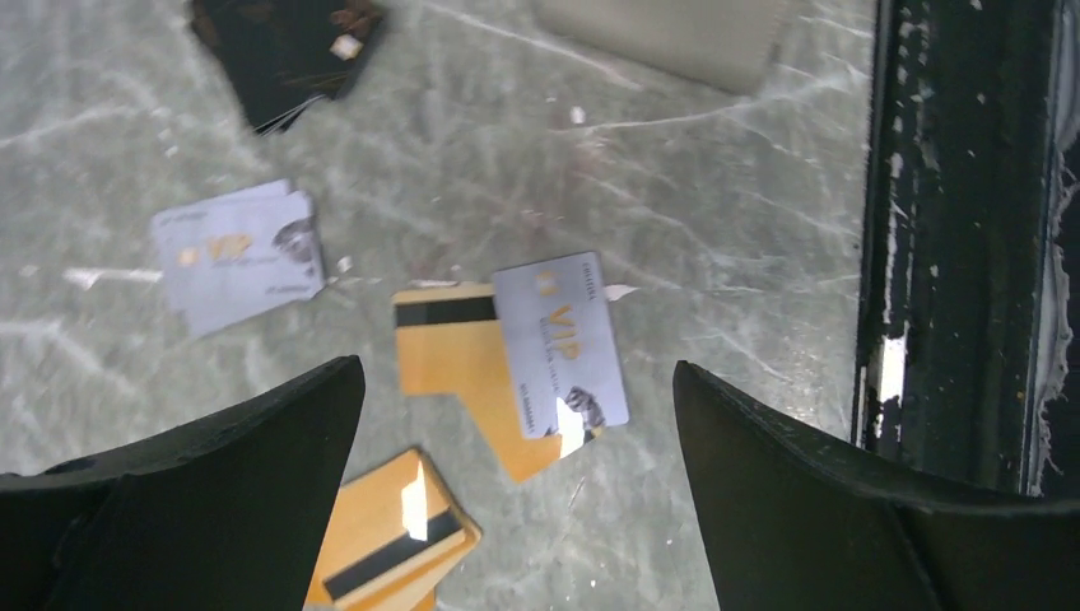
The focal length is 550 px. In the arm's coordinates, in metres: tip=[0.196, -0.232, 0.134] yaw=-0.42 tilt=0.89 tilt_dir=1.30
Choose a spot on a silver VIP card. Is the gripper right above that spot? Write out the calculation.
Silver VIP card: at (562, 341)
Going straight down, the gripper lands at: (571, 343)
Gap right in the image ≈ -0.005 m
Gap up in the image ≈ 0.001 m
Image right, in the arm's axes = (cos(yaw), sin(yaw)) = (cos(-0.42), sin(-0.42)) = (0.913, -0.408)
Image up, in the arm's axes = (-sin(yaw), cos(yaw)) = (0.408, 0.913)
Move = gap right · image right + gap up · image up = -0.005 · (0.913, -0.408) + 0.001 · (0.408, 0.913) = (-0.004, 0.003) m
New position = tip + move = (0.196, -0.232) + (-0.004, 0.003) = (0.192, -0.229) m
Distance to move = √((-0.004)² + 0.003²) = 0.005 m
Lined up (within 0.02 m)? 0.005 < 0.02, so yes
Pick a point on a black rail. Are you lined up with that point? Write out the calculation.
Black rail: at (955, 255)
Going straight down, the gripper lands at: (571, 343)
Gap right in the image ≈ 0.173 m
Gap up in the image ≈ 0.043 m
Image right, in the arm's axes = (cos(yaw), sin(yaw)) = (cos(-0.42), sin(-0.42)) = (0.913, -0.408)
Image up, in the arm's axes = (-sin(yaw), cos(yaw)) = (0.408, 0.913)
Move = gap right · image right + gap up · image up = 0.173 · (0.913, -0.408) + 0.043 · (0.408, 0.913) = (0.175, -0.031) m
New position = tip + move = (0.196, -0.232) + (0.175, -0.031) = (0.371, -0.263) m
Distance to move = √(0.175² + (-0.031)²) = 0.178 m
Lined up (within 0.02 m)? 0.178 ≥ 0.02, so no
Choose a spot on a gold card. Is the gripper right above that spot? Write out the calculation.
Gold card: at (447, 369)
Going straight down, the gripper lands at: (571, 343)
Gap right in the image ≈ -0.063 m
Gap up in the image ≈ -0.015 m
Image right, in the arm's axes = (cos(yaw), sin(yaw)) = (cos(-0.42), sin(-0.42)) = (0.913, -0.408)
Image up, in the arm's axes = (-sin(yaw), cos(yaw)) = (0.408, 0.913)
Move = gap right · image right + gap up · image up = -0.063 · (0.913, -0.408) + (-0.015) · (0.408, 0.913) = (-0.064, 0.012) m
New position = tip + move = (0.196, -0.232) + (-0.064, 0.012) = (0.132, -0.220) m
Distance to move = √((-0.064)² + 0.012²) = 0.065 m
Lined up (within 0.02 m)? 0.065 ≥ 0.02, so no
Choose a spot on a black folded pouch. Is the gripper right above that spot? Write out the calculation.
Black folded pouch: at (287, 52)
Going straight down, the gripper lands at: (571, 343)
Gap right in the image ≈ -0.150 m
Gap up in the image ≈ 0.149 m
Image right, in the arm's axes = (cos(yaw), sin(yaw)) = (cos(-0.42), sin(-0.42)) = (0.913, -0.408)
Image up, in the arm's axes = (-sin(yaw), cos(yaw)) = (0.408, 0.913)
Move = gap right · image right + gap up · image up = -0.150 · (0.913, -0.408) + 0.149 · (0.408, 0.913) = (-0.076, 0.197) m
New position = tip + move = (0.196, -0.232) + (-0.076, 0.197) = (0.120, -0.035) m
Distance to move = √((-0.076)² + 0.197²) = 0.211 m
Lined up (within 0.02 m)? 0.211 ≥ 0.02, so no
